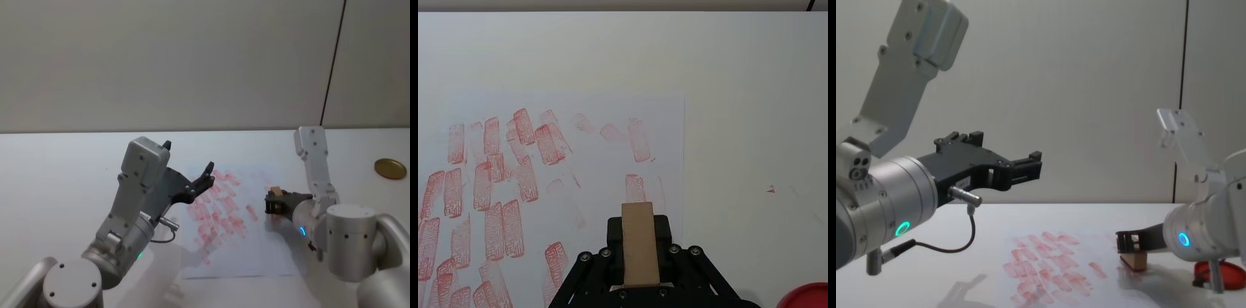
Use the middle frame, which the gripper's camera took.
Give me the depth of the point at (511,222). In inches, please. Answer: It's about 8.2 in away.
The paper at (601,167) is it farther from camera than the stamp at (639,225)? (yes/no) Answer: Yes.
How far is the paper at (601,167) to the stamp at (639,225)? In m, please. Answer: It comes to 0.074 m.
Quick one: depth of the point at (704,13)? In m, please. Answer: Looks like 0.301 m.
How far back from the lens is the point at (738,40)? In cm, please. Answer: Close to 27.5 cm.
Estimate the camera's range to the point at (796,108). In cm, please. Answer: Looks like 23.3 cm.
